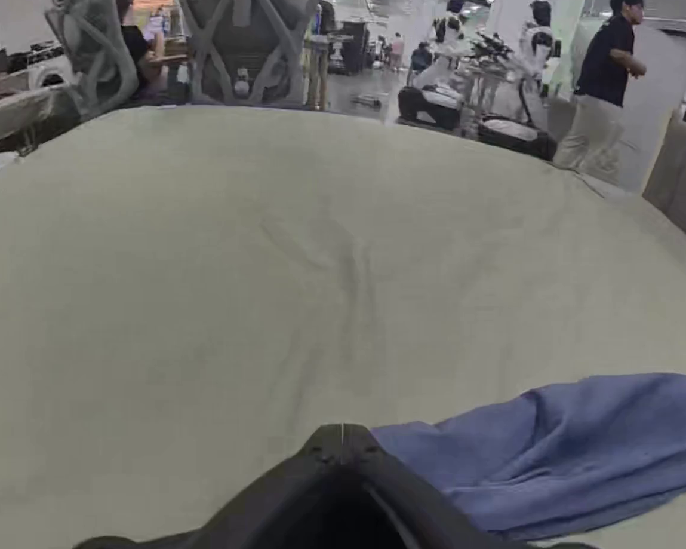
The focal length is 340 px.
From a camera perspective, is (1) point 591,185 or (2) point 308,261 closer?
(2) point 308,261

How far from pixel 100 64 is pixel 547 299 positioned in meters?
1.712

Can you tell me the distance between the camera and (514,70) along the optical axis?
2442mm

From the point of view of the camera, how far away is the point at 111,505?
0.138 metres

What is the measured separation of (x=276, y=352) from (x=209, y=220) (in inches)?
8.46

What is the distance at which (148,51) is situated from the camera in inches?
45.41

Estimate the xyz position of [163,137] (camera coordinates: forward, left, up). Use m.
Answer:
(0.663, 0.405, 0.312)

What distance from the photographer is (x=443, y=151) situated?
2.591 ft

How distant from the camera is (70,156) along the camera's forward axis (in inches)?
22.32

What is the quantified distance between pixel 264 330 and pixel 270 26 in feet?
3.863

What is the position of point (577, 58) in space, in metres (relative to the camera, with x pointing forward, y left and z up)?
(2.535, -2.436, 2.272)

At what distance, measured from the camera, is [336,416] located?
0.213 metres

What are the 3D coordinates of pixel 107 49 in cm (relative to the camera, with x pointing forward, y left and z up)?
(97.9, 96.4, 93.7)

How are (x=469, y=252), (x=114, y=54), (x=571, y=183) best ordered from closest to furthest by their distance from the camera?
(x=469, y=252)
(x=571, y=183)
(x=114, y=54)

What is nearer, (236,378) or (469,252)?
(236,378)

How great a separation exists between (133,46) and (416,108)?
2978 millimetres

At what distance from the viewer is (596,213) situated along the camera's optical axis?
648mm

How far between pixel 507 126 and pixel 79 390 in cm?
327.0

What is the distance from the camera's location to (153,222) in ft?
1.216

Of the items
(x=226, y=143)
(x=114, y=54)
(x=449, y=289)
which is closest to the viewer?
(x=449, y=289)

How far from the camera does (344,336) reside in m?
0.269

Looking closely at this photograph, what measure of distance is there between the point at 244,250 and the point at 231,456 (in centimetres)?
21.4

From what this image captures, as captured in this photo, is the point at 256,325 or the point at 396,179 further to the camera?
the point at 396,179
